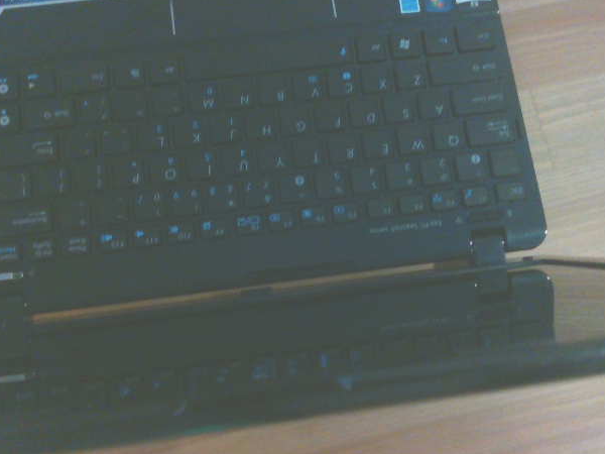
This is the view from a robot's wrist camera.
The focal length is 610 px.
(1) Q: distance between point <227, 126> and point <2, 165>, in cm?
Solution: roughly 11.5 cm
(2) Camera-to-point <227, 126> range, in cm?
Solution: About 32.0 cm.
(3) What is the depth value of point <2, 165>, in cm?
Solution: I'd say 30.9 cm.
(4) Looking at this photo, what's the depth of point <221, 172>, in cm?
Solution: About 31.4 cm from the camera.
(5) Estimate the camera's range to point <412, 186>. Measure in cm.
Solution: 31.8 cm or so.
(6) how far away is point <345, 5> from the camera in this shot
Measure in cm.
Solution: It's roughly 33.6 cm from the lens.
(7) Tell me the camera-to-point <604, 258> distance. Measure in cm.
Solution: Approximately 33.5 cm.
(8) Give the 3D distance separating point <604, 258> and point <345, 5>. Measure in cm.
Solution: The distance is about 19.7 cm.
